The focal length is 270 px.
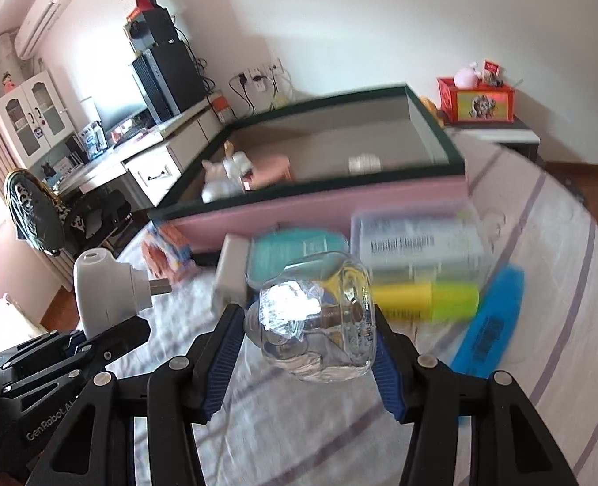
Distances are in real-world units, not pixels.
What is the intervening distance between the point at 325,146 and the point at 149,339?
0.30 m

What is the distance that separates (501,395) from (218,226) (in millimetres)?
224

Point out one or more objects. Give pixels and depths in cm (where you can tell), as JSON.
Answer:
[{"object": "teal case", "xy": [301, 254]}, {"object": "clear glass jar", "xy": [317, 320]}, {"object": "white labelled box", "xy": [416, 243], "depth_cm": 15.2}]

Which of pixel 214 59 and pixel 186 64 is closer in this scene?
pixel 186 64

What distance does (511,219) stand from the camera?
169 millimetres

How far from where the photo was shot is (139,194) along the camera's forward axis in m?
2.02

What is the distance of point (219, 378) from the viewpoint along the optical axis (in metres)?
0.08

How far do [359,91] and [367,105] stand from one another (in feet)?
0.08

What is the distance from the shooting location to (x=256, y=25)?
0.98 meters

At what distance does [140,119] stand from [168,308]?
5.377 ft

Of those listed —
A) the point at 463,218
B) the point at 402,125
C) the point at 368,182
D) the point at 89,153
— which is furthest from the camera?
the point at 89,153

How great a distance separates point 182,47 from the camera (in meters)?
1.00

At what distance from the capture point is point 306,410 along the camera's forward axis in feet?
0.43

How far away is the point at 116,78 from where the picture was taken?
1106 mm

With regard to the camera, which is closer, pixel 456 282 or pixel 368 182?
pixel 456 282

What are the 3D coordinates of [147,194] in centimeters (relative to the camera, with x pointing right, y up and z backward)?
(-73.1, 23.3, -115.9)

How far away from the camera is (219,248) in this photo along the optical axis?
243 mm

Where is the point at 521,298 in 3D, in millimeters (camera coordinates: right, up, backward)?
(130, -33, -118)
